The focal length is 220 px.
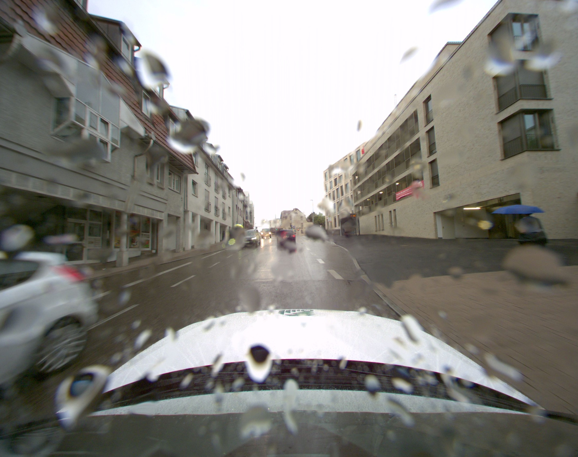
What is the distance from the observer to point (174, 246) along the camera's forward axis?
18.5m

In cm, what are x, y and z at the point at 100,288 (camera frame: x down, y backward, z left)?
(84, -298, 266)

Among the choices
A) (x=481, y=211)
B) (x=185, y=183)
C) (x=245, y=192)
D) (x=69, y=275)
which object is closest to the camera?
(x=69, y=275)

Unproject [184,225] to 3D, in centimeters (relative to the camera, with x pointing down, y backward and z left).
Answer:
(-15, -1736, 870)

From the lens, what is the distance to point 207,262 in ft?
35.4

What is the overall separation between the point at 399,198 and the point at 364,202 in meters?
14.1

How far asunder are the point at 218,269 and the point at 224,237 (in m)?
26.9

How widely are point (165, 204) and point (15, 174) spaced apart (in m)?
7.58

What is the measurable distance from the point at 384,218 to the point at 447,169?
37.6 feet

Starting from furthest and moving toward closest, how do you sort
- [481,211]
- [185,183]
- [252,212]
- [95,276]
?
[252,212]
[481,211]
[185,183]
[95,276]

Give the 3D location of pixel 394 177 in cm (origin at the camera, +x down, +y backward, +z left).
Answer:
(-580, -2531, -1183)

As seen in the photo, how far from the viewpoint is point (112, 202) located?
397 inches

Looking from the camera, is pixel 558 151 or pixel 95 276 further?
pixel 558 151

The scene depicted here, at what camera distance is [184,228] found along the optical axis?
17353 mm

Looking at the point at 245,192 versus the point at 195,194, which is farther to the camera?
the point at 245,192

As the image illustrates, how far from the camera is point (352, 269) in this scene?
8114 mm

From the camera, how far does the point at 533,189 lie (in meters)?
11.5

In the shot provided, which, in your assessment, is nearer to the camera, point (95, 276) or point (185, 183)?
point (95, 276)

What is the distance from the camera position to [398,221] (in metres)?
24.8

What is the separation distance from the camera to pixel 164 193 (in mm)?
13947

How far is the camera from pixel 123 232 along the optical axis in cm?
1076

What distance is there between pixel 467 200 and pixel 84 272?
20.0 metres

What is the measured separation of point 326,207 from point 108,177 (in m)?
62.8
